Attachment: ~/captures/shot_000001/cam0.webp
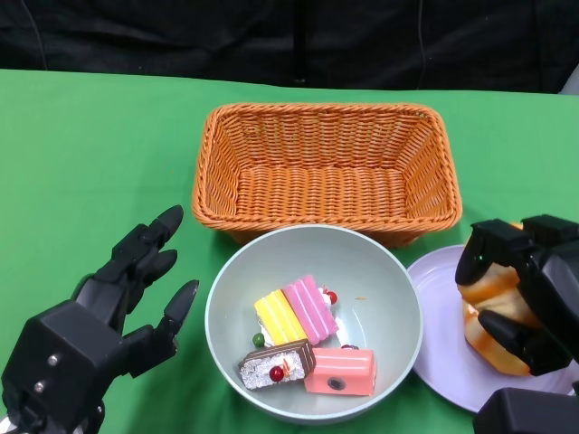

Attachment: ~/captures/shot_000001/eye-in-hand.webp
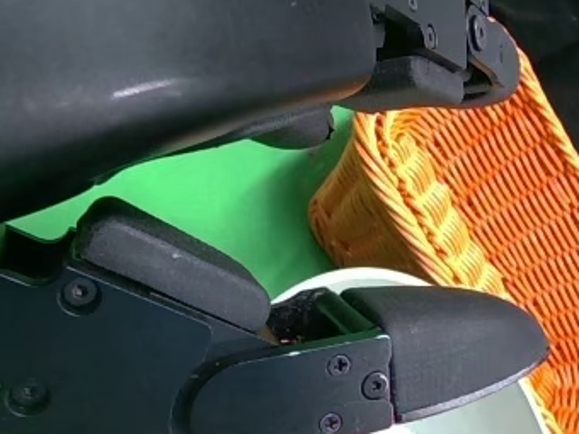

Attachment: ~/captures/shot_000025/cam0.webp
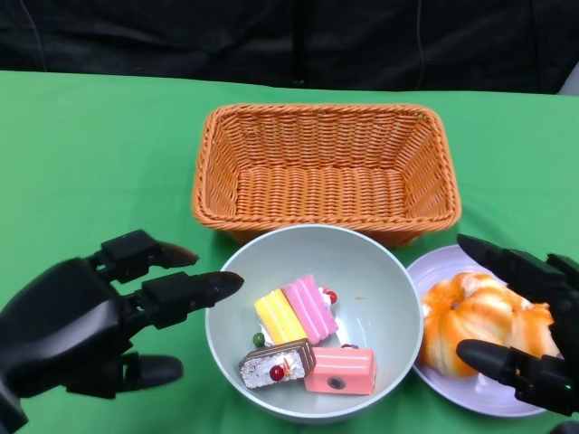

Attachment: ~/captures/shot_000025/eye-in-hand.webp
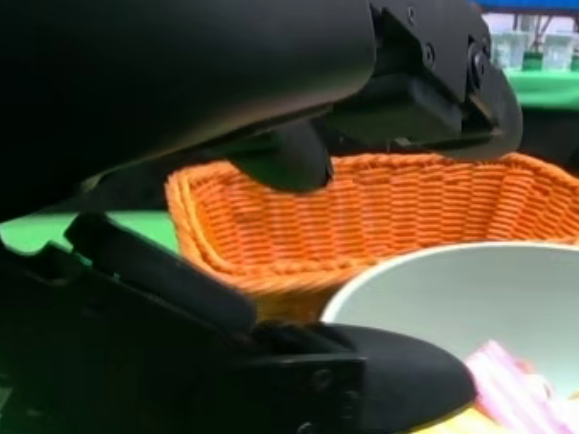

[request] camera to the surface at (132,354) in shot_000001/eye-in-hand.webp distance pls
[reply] About 0.076 m
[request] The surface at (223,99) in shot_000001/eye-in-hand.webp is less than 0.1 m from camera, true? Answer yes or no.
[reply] Yes
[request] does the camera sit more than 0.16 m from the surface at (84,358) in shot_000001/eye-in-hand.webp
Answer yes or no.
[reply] No
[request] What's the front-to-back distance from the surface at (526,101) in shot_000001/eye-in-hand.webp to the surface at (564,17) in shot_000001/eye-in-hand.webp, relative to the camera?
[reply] About 0.394 m
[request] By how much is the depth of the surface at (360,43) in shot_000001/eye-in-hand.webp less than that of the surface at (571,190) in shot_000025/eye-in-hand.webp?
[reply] 0.394 m
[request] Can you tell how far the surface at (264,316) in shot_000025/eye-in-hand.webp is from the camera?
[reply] About 0.345 m
